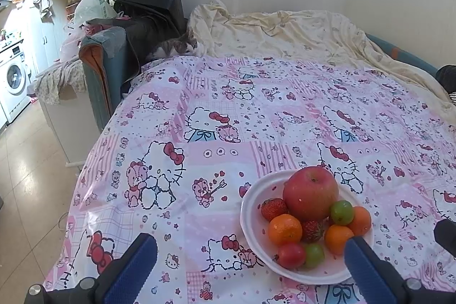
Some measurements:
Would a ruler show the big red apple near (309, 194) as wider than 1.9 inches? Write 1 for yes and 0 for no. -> 1
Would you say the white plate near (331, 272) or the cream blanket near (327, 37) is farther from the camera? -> The farther one is the cream blanket.
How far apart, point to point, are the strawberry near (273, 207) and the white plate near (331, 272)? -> My estimate is 4.6 inches.
